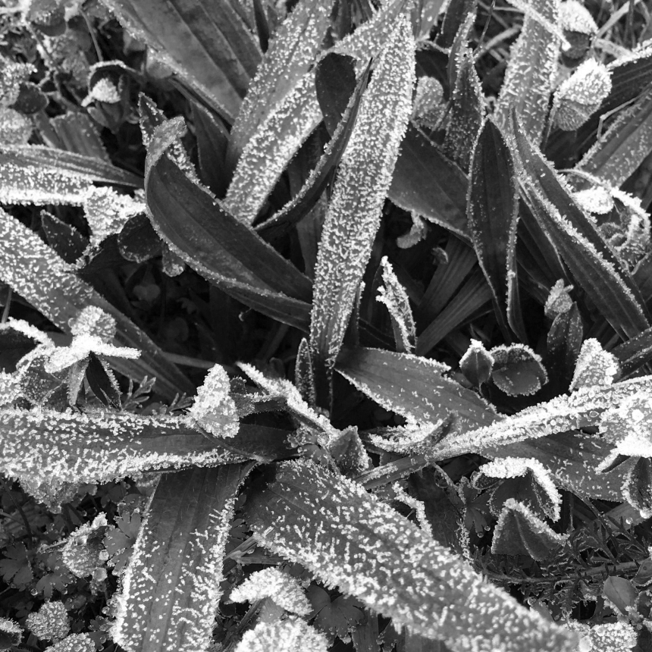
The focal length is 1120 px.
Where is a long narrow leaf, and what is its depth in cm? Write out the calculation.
Position in the image: (360, 199)
Opposite edges: (320, 398), (403, 20)
Apparent size = sqrt((403 - 320)^2 + (398 - 20)^2) = 387 px
True size: about 9.0 cm
Distance = focal length * true size / apparent size = 1120 * 9.0 / 387 = 26.0 cm
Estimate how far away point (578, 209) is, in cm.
26.8
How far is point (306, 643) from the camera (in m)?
0.229
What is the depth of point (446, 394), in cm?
25.8
